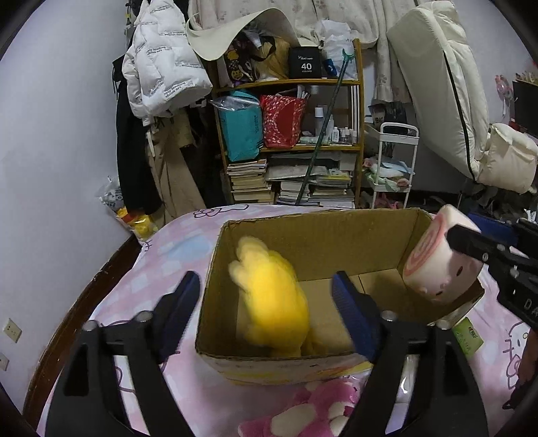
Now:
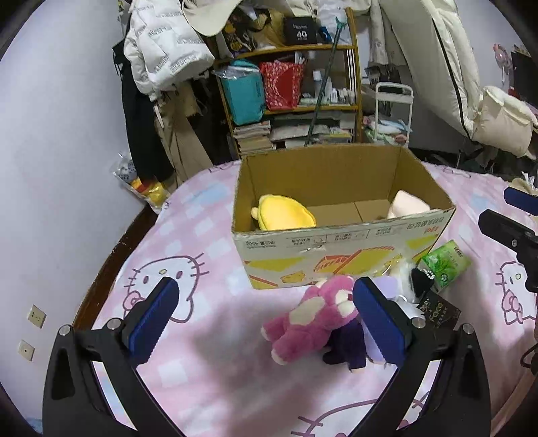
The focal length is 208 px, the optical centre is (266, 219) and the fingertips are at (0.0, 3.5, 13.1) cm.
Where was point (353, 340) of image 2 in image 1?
out of view
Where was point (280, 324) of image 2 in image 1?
[261, 430]
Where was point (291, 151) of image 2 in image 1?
[286, 217]
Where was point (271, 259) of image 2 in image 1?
[250, 373]
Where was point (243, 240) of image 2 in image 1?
[212, 361]
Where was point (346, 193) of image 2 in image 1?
[348, 263]
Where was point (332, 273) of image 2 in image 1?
[327, 376]
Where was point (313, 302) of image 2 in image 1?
[301, 413]
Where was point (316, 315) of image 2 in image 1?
[303, 430]
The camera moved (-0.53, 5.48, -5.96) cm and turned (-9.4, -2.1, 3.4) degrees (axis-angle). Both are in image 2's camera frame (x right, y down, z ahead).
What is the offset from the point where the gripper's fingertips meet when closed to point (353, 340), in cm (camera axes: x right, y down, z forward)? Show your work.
In image 1: out of view, so can't triangulate
Depth ≈ 16.3 cm
Right of the camera ≈ 8.5 cm
Down from the camera ≈ 11.7 cm
From the fingertips = (right, down, depth) - fingertips = (8.5, 11.7, 16.3) - (0.0, 3.5, 13.1) = (8.5, 8.2, 3.2) cm
Between the fingers? no
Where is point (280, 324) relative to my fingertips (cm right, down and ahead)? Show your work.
In image 1: (261, 430)
Lens distortion: too large to triangulate
Depth ≈ 19.8 cm
Right of the camera ≈ 1.5 cm
Down from the camera ≈ 11.0 cm
From the fingertips = (right, down, depth) - fingertips = (1.5, 11.0, 19.8) - (0.0, 3.5, 13.1) = (1.5, 7.5, 6.7) cm
Between the fingers? no
